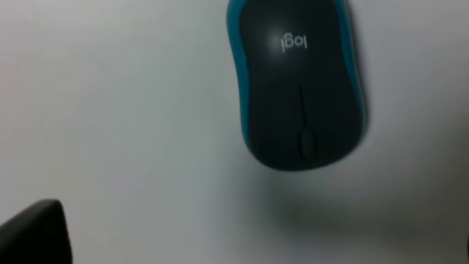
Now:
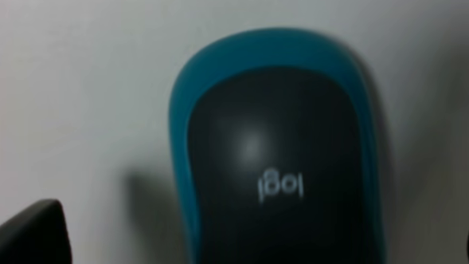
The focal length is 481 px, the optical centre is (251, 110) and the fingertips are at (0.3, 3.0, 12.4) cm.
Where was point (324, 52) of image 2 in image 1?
out of view
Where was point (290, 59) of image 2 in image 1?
out of view
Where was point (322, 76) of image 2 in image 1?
out of view
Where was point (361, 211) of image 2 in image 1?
[342, 62]
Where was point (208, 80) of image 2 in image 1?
out of view
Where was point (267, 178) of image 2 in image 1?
[286, 38]
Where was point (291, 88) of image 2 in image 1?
out of view
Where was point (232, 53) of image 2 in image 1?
out of view
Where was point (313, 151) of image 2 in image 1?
[311, 23]
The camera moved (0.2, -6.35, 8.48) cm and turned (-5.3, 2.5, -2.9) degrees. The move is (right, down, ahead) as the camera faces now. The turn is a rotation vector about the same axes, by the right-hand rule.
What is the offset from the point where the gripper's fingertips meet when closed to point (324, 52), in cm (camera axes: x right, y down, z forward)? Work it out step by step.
Same point in image 1: out of view, so can't triangulate
Depth ≈ 12.4 cm
Right of the camera = (x - centre x) * depth / focal length = (324 - 251) * 12.4 / 481 = 1.9 cm
Down from the camera = (y - centre y) * depth / focal length = (52 - 110) * 12.4 / 481 = -1.5 cm
Offset = (right, down, depth) - fingertips = (1.9, -1.5, 12.4) - (0.3, 3.0, 12.4) = (1.6, -4.5, 0.0) cm
Between the fingers? no
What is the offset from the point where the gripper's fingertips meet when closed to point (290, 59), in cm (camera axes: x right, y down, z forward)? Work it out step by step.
Same point in image 1: out of view, so can't triangulate
Depth ≈ 12.0 cm
Right of the camera = (x - centre x) * depth / focal length = (290 - 251) * 12.0 / 481 = 1.0 cm
Down from the camera = (y - centre y) * depth / focal length = (59 - 110) * 12.0 / 481 = -1.3 cm
Offset = (right, down, depth) - fingertips = (1.0, -1.3, 12.0) - (0.3, 3.0, 12.4) = (0.7, -4.3, -0.4) cm
Between the fingers? no
